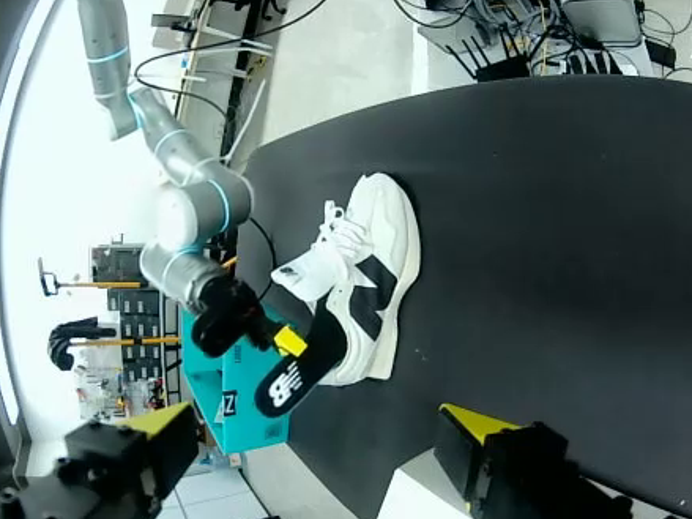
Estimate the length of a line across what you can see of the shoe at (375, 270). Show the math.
Physical size ≈ 27.0 cm
Edge pixels: (352, 383), (394, 181)
Size in the image = √((394 − 352)² + (383 − 181)²) = 206 px
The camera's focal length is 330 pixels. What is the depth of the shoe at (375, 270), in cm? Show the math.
Depth = focal length × physical size ÷ size in the image = 330 × 27.0 ÷ 206 = 43.3 cm
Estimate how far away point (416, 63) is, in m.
1.25
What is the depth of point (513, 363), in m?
0.30
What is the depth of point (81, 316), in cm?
276.3
